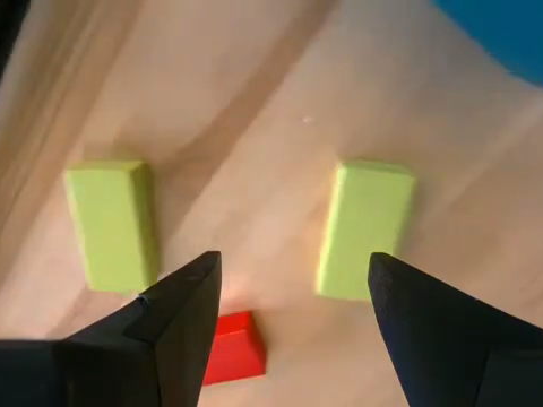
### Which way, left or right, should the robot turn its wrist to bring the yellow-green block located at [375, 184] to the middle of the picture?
right

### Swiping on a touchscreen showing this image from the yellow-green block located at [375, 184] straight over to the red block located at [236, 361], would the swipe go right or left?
left

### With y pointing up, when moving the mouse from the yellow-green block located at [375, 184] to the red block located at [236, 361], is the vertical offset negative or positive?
negative

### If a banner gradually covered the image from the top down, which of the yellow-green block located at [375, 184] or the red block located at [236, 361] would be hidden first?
the yellow-green block

